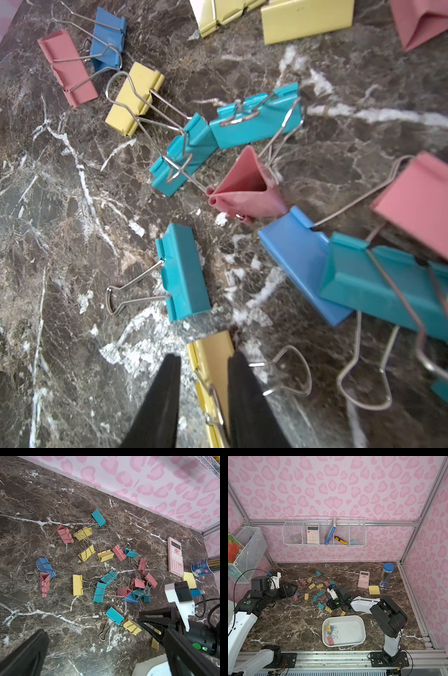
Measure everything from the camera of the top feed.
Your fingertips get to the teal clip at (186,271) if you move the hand 0.9 centimeters to the left, 0.2 centimeters up and 5.4 centimeters forward.
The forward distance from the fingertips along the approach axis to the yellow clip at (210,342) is 2.7 centimeters.
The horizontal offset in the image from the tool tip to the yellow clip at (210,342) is 0.5 centimeters to the right.
